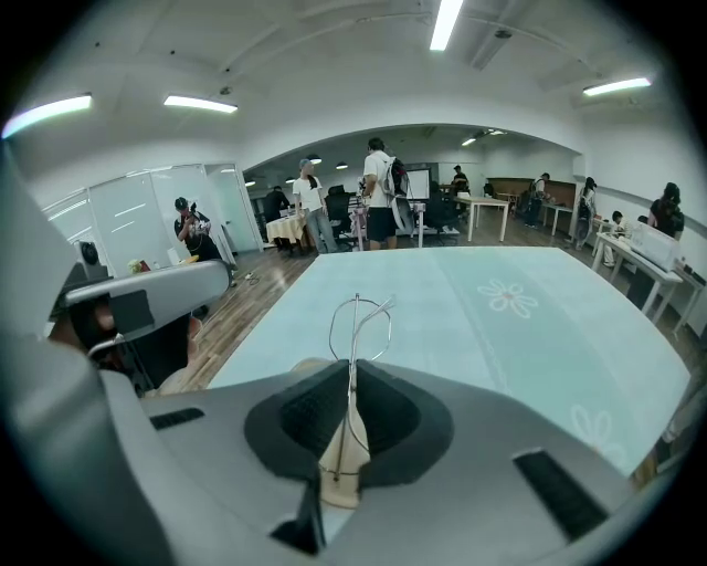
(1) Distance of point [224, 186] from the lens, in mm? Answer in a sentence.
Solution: Seen from the camera, point [224, 186] lies at a depth of 2932 mm.
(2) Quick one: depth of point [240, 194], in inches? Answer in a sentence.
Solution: The z-distance from the camera to point [240, 194] is 128.6 in.
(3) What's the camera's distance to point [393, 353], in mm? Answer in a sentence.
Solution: Looking through the camera, point [393, 353] is about 262 mm away.
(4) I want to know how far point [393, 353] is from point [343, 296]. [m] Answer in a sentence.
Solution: Going straight from point [393, 353] to point [343, 296] covers 0.209 m.
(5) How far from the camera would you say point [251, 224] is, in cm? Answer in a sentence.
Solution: Point [251, 224] lies at roughly 364.4 cm from the camera.
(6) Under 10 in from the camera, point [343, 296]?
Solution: No
